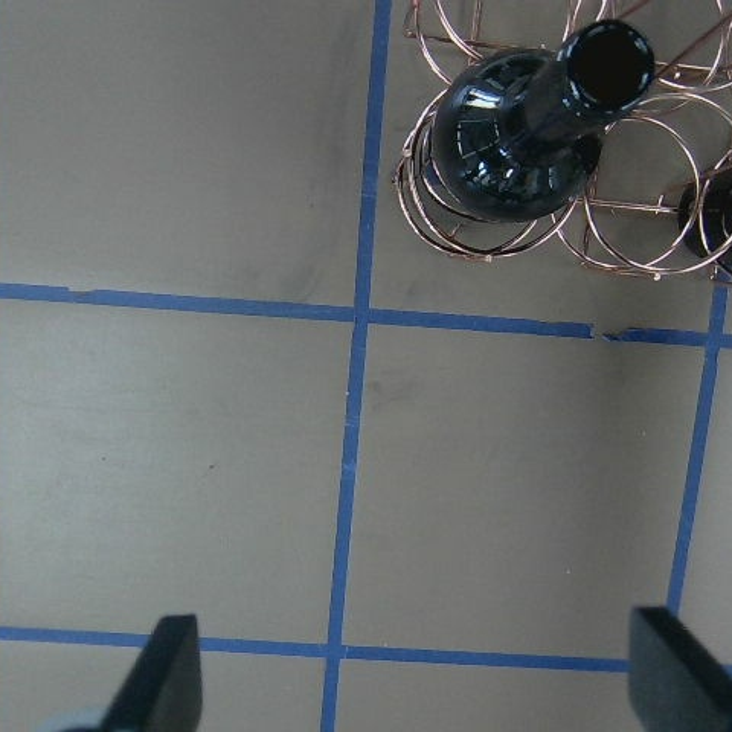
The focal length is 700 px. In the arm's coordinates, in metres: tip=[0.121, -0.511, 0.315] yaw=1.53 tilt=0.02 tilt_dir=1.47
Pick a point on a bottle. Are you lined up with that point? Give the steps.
Bottle: at (522, 121)
Going straight down, the gripper lands at: (368, 409)
Offset right in the picture ≈ 0.050 m
Offset up in the picture ≈ 0.136 m
Picture right, in the arm's axes = (cos(yaw), sin(yaw)) = (cos(1.53), sin(1.53)) = (0.041, 0.999)
Picture up, in the arm's axes = (-sin(yaw), cos(yaw)) = (-0.999, 0.041)
Move = offset right · picture right + offset up · picture up = 0.050 · (0.041, 0.999) + 0.136 · (-0.999, 0.041) = (-0.134, 0.056) m
Target = tip + move = (0.121, -0.511) + (-0.134, 0.056) = (-0.013, -0.455) m
Length of the move = √((-0.134)² + 0.056²) = 0.145 m
Lined up (within 0.02 m)? 0.145 ≥ 0.02, so no
